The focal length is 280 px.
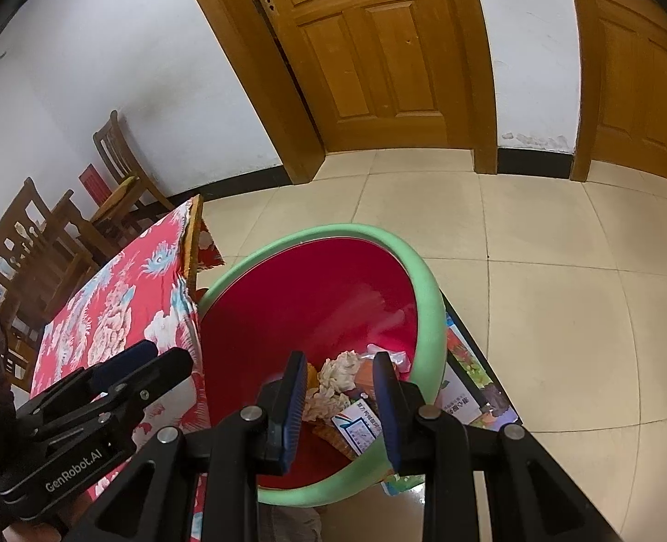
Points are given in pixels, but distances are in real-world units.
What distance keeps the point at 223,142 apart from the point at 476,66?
1.234m

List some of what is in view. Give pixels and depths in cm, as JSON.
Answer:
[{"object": "picture box", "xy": [472, 387], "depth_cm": 34.1}, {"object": "tissue", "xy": [338, 378], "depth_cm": 38.5}]

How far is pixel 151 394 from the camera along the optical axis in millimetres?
111

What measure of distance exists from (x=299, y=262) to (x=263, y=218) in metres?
1.098

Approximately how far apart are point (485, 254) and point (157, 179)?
6.589 feet

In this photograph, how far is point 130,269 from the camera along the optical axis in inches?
13.53

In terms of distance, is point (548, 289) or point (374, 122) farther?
point (374, 122)

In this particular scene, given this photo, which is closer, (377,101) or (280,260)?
(280,260)

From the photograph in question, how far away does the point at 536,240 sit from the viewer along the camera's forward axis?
75.7 cm

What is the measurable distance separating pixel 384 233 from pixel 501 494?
192 millimetres

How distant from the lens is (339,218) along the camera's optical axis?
44.50 inches

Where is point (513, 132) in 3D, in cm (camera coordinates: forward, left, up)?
(83.2, -68.3, 54.6)

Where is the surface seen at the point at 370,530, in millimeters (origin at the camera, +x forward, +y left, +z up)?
(431, -80, -579)

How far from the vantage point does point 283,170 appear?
1.373 metres

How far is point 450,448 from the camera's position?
58 mm

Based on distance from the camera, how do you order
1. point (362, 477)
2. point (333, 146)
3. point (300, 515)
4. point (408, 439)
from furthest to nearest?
point (333, 146), point (300, 515), point (362, 477), point (408, 439)

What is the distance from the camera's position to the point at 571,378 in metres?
0.485

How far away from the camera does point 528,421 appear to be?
0.476m
